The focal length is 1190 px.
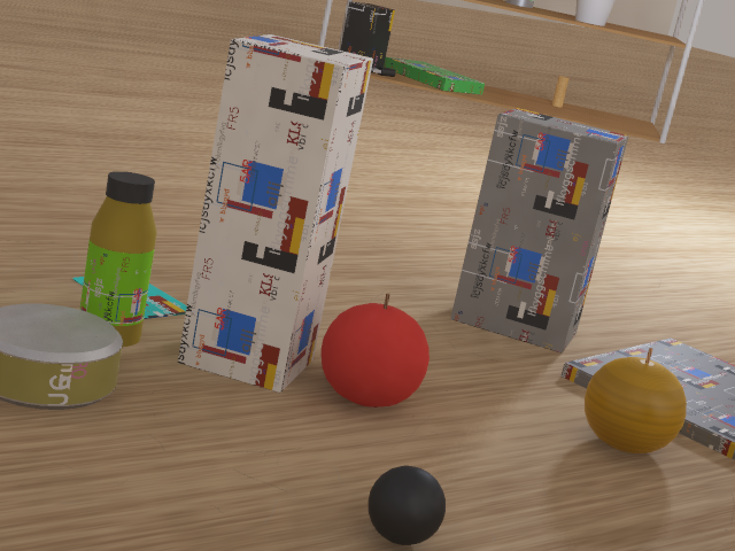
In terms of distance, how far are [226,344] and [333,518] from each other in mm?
181

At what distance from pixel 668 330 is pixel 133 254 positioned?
1.742ft

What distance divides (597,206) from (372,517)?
40.5 cm

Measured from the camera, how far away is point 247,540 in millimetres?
583

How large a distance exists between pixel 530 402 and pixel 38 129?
2.452 ft

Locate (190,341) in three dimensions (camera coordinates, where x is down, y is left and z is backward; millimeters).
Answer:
(43, 115, -771)

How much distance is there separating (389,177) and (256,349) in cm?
74.3

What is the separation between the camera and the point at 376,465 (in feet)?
2.27

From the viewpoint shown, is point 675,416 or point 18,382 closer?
point 18,382

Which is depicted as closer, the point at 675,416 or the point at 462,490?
the point at 462,490

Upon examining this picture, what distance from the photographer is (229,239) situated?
0.75 m

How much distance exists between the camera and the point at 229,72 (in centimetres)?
72.2

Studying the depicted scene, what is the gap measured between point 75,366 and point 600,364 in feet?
1.38

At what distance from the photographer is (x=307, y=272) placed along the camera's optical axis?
748 millimetres

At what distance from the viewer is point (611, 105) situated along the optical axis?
2.75 meters

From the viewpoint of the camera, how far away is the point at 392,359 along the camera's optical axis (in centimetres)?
73.8

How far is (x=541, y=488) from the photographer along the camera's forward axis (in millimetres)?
706

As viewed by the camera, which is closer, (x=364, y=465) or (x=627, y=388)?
(x=364, y=465)

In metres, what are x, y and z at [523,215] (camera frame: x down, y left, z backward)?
(-0.048, -0.123, -0.941)

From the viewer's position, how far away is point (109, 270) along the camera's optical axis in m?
0.77

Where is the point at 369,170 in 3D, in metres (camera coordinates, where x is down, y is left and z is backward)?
(-0.132, -0.002, -1.492)
